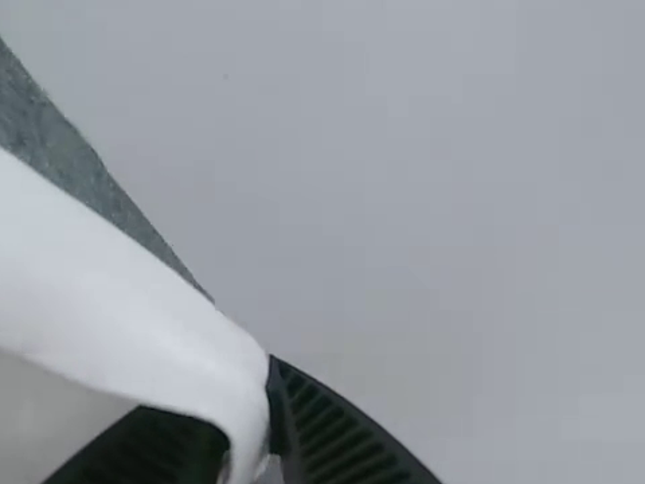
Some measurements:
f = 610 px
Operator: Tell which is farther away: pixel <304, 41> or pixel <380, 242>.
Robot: pixel <380, 242>
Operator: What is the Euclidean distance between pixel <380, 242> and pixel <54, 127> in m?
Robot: 0.263 m
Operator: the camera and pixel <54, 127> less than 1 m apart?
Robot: yes
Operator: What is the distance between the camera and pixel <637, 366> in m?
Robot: 0.513 m
